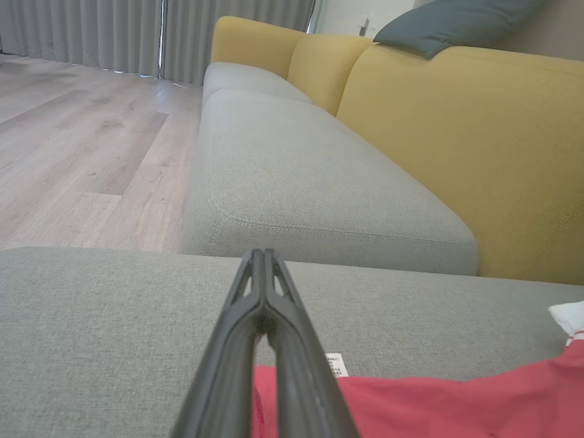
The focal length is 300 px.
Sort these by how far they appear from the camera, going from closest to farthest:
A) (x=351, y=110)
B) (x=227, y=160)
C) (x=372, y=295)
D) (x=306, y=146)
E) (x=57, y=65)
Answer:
(x=372, y=295)
(x=227, y=160)
(x=306, y=146)
(x=351, y=110)
(x=57, y=65)

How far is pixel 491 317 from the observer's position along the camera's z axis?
0.33 metres

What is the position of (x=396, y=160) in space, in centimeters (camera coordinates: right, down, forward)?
(32.7, -18.2, 97.9)

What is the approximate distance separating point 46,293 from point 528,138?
0.78m

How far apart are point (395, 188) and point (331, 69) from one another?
46.26 inches

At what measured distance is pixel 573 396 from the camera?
8.49 inches

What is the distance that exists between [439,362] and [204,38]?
361.8 cm

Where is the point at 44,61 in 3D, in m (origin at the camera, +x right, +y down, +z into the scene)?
(-2.518, -1.629, 2.763)

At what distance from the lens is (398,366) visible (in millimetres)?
235

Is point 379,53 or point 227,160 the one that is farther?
point 379,53

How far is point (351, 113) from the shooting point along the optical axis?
1330 mm

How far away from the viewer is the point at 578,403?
0.21 metres

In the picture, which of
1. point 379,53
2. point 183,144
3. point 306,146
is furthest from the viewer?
point 183,144

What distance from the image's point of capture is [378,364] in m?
0.23

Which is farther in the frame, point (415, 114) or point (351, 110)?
point (351, 110)

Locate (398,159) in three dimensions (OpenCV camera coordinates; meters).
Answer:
(0.329, -0.184, 0.967)

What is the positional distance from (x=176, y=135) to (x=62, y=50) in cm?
234.0

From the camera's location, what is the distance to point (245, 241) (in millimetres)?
455

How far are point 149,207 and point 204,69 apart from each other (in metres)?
2.77

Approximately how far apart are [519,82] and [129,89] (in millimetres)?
2726

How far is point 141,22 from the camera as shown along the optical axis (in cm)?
284.2

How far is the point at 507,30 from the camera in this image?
36.39 inches
